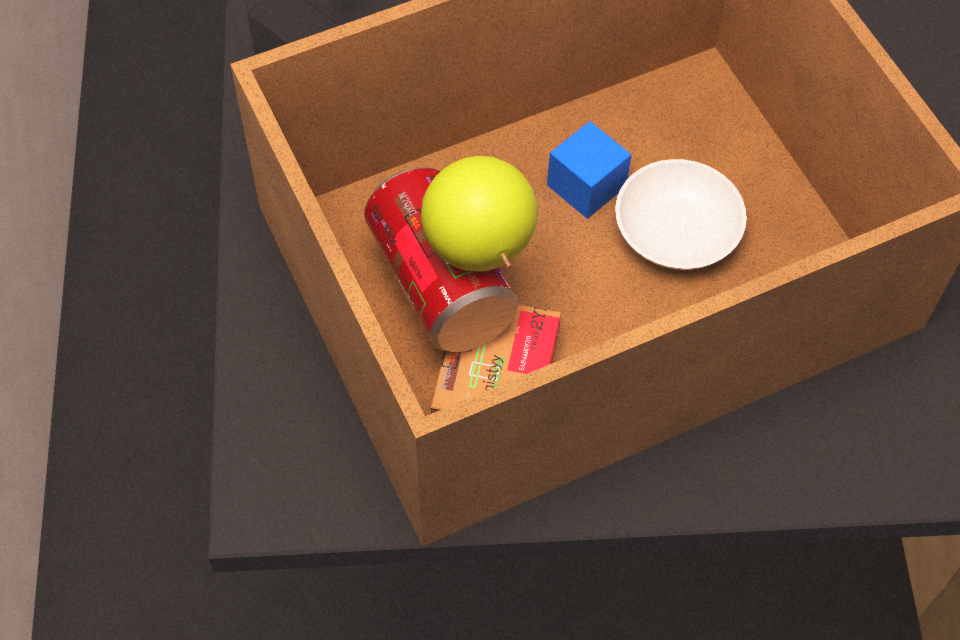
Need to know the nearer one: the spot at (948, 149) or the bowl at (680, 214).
the spot at (948, 149)
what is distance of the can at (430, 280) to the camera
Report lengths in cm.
101.7 centimetres
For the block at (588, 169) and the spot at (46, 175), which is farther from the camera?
the spot at (46, 175)
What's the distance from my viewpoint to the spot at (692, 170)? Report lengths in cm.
114.5 centimetres
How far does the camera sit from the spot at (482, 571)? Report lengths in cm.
185.6 centimetres
